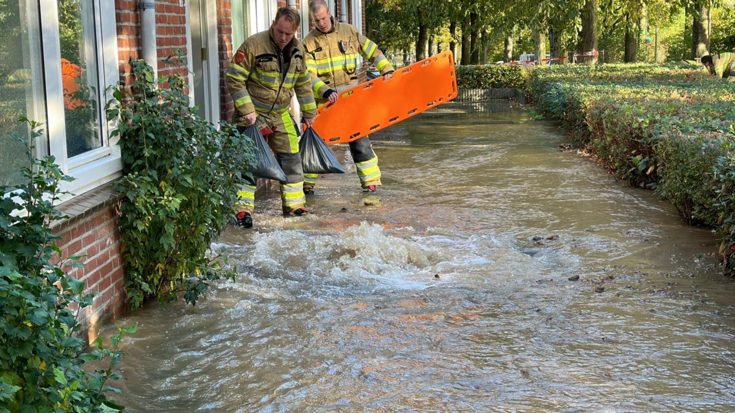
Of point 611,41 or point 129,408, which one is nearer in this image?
point 129,408

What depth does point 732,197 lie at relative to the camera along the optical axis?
6070 millimetres

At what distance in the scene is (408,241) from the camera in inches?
281

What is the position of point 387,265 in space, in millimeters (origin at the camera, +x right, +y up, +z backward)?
(150, -441, -6586)

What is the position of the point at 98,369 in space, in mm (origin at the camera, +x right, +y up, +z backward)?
(-1352, -822, -4453)

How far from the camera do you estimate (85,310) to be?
4.84 m

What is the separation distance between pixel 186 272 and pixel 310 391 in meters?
1.72

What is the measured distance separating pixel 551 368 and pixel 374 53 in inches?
229

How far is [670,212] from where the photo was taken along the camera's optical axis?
8.59m

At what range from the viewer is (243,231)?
7.98m

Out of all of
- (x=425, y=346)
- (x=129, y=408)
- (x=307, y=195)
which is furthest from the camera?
(x=307, y=195)

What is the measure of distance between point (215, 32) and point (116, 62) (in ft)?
10.7

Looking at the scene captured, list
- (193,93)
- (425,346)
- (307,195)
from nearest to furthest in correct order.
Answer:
1. (425,346)
2. (193,93)
3. (307,195)

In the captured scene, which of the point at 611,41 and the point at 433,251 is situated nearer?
the point at 433,251

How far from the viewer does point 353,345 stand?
16.3 ft

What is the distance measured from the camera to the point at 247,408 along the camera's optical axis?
4.11 metres

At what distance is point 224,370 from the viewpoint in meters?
4.59

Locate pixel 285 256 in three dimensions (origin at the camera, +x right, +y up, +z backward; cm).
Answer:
(-64, -39, -689)

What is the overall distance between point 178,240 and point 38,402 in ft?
8.26

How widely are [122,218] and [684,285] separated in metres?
3.75

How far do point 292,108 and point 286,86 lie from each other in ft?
10.1

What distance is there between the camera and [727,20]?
5144 cm

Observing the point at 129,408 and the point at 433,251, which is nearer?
the point at 129,408
